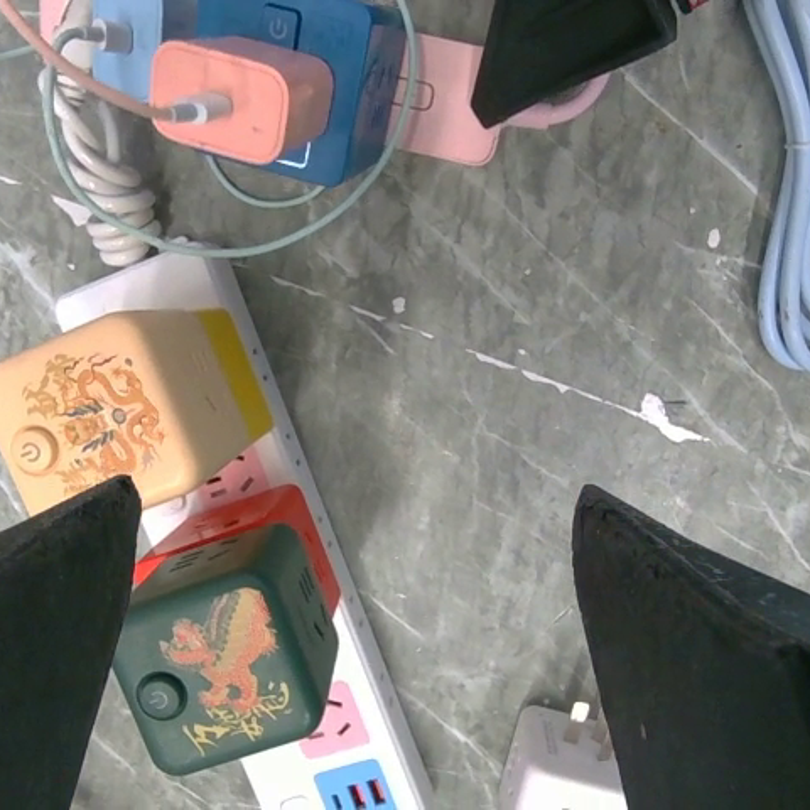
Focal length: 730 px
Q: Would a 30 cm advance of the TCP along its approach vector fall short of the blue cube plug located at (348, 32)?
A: No
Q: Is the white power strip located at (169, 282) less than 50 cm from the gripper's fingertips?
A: Yes
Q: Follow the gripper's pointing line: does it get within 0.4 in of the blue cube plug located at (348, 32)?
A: No
